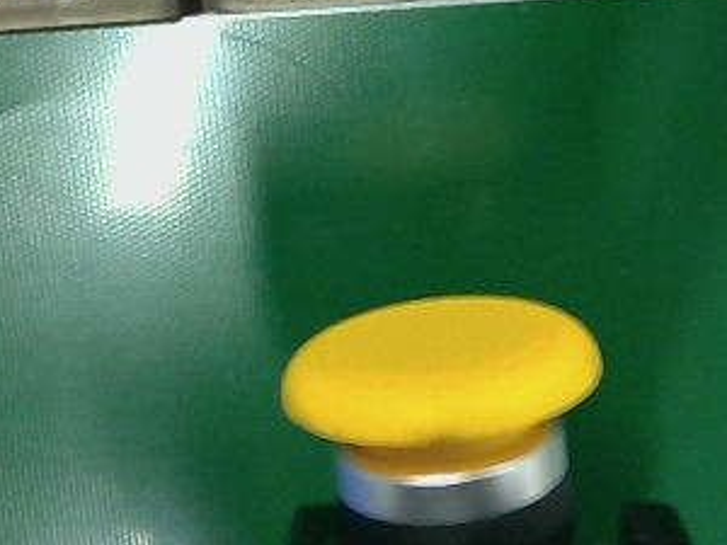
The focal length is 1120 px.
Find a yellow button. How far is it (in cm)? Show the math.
Location: (442, 374)
Opposite edges: (281, 389), (600, 362)
Span in the image = sqrt((600 - 281)**2 + (389 - 362)**2) = 320 px
Physical span ~ 4.2 cm
Depth = focal length * physical span / span in the image = 1120 * 4.2 / 320 = 14.7 cm
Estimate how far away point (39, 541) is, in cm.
20.1
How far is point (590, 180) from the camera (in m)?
0.190
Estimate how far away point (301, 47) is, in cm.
18.5
